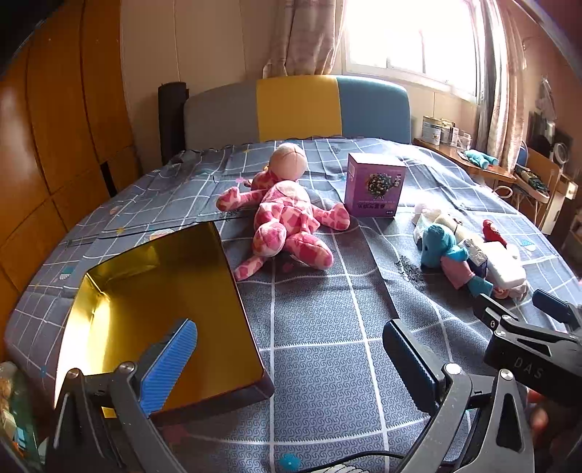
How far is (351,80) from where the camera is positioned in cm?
77.6

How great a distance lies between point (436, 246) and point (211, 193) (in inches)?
20.96

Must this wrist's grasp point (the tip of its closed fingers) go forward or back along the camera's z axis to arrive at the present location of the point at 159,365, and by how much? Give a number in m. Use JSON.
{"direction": "back", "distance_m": 0.061}

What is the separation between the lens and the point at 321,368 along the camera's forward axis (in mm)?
202

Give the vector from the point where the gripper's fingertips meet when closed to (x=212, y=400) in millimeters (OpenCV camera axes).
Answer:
(-60, 80, 10)

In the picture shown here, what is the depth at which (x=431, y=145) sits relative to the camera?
3.236 ft

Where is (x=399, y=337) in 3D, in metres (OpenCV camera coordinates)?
(0.049, 0.037, 0.086)

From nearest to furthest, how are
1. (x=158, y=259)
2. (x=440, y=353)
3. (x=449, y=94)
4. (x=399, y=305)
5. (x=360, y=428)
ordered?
1. (x=360, y=428)
2. (x=440, y=353)
3. (x=399, y=305)
4. (x=158, y=259)
5. (x=449, y=94)

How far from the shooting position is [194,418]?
15.5cm

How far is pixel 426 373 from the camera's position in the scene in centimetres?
6.2

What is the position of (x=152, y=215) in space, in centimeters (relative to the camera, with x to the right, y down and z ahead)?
(-35.9, -10.2, 50.5)

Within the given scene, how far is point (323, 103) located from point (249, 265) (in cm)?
88.3

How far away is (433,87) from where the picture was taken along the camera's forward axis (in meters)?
0.899

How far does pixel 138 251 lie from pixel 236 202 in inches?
7.49

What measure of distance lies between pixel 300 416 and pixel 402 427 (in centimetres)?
9.9

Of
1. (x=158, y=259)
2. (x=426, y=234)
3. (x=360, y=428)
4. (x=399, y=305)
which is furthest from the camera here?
(x=158, y=259)

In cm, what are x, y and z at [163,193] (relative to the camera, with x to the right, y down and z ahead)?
(-40.8, -19.7, 62.5)

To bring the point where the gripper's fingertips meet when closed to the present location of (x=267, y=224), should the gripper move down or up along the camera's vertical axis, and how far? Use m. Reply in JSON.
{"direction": "up", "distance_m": 0.069}

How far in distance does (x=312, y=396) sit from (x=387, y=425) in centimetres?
8.0

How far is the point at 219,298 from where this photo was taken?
0.278m

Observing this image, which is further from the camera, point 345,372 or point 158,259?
point 158,259

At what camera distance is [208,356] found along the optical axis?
21.6 centimetres

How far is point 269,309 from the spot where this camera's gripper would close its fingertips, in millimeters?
143

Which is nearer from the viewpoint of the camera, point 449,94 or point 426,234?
point 426,234

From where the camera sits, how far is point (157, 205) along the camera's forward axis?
1.806 feet

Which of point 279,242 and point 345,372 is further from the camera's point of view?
point 279,242

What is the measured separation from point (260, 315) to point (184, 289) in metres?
0.124
